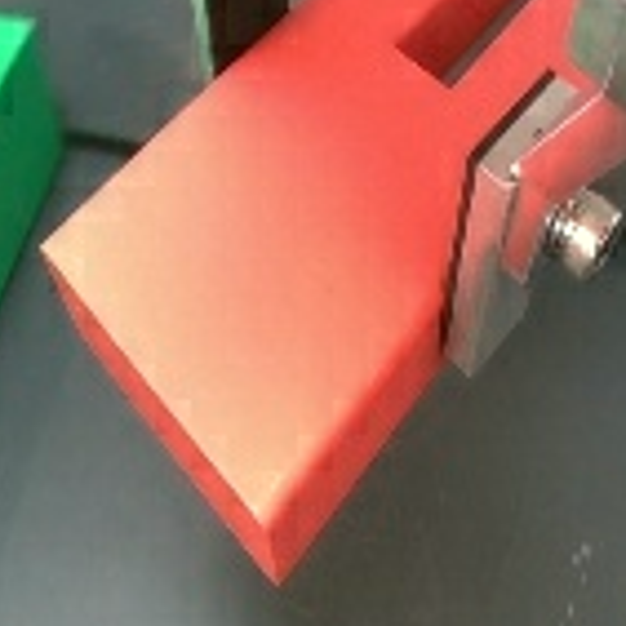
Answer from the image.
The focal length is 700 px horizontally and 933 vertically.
### How far away from the viewer does pixel (392, 606) sit? A rough figure will do. Write numbers in words.
twenty-two centimetres

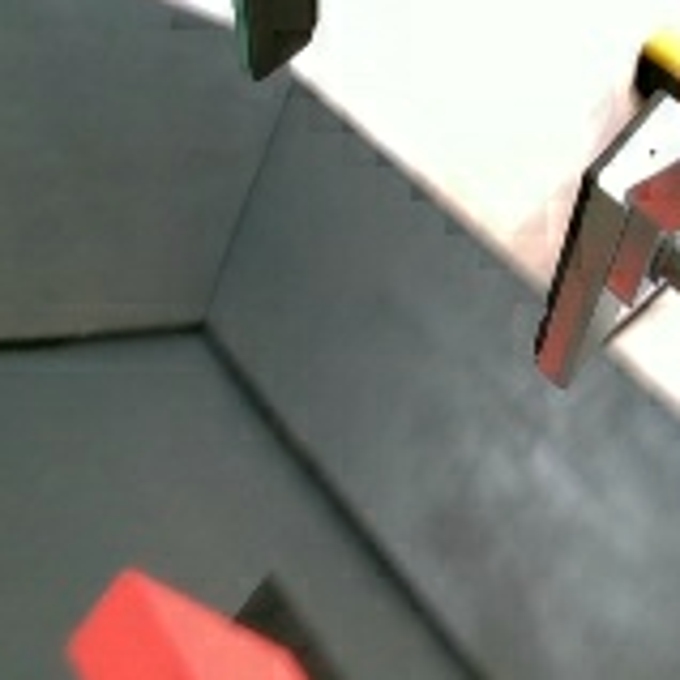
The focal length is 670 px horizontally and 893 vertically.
### How far away from the viewer does pixel (647, 258) sit? A rough figure will do. Write numbers in words.
ten centimetres

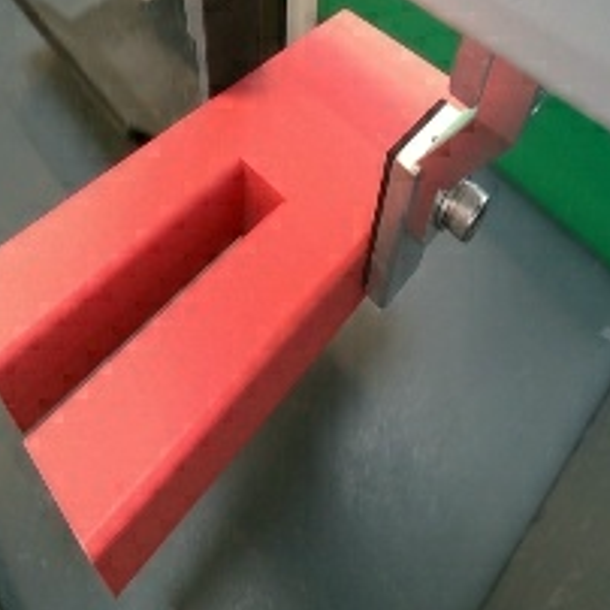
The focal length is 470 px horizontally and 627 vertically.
### How far away from the viewer does pixel (342, 421) sit? A rough figure will do. Write numbers in words.
twenty centimetres

